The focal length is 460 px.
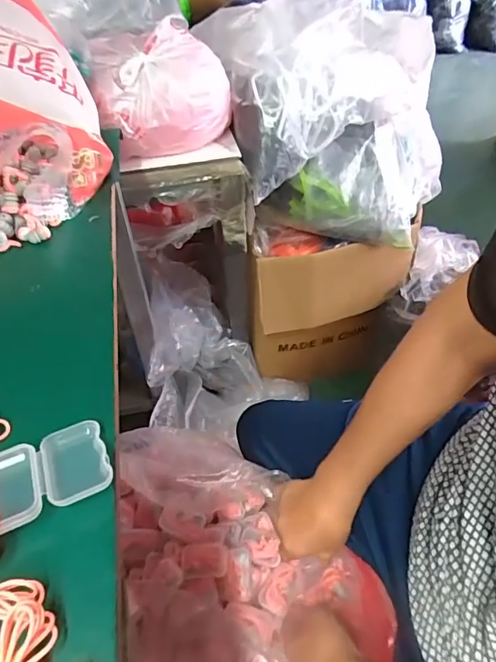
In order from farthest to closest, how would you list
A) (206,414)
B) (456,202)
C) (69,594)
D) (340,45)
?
1. (456,202)
2. (206,414)
3. (340,45)
4. (69,594)

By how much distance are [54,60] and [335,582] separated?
0.654 metres

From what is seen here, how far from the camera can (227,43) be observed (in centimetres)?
77.5

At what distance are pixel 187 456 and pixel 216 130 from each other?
0.481 m

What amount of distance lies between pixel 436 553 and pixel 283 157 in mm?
590

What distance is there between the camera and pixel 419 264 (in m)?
1.007

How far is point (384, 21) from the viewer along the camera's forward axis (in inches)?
46.92

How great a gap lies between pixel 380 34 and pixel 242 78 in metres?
0.672

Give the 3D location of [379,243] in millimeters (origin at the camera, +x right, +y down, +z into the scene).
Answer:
(255, -169, 896)

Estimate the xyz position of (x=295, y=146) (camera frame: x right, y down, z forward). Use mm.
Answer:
(77, -297, 744)

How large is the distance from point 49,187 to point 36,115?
7.6 centimetres

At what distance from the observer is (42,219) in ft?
1.503

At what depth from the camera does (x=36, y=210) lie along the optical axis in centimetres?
45.5

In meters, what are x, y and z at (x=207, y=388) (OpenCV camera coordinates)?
(-0.096, 0.137, 1.095)

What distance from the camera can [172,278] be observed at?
39.06 inches

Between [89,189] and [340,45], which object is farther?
[340,45]

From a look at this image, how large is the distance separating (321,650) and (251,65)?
2.519 ft

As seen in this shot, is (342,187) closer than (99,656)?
No

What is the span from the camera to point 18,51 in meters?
0.469

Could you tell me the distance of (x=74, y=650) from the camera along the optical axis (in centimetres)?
22.3

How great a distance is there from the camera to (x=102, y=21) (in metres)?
0.865

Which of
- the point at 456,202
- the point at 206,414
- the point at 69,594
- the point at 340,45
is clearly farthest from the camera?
the point at 456,202
